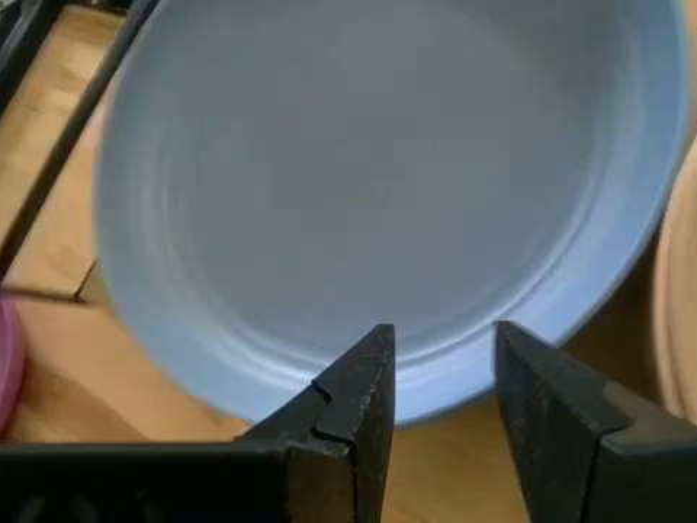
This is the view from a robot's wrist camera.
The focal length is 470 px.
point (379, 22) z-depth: 173mm
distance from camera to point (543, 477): 75mm
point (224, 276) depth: 174mm
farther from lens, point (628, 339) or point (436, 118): point (436, 118)
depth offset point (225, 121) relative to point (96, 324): -238mm
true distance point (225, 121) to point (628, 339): 159mm
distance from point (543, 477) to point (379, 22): 160mm
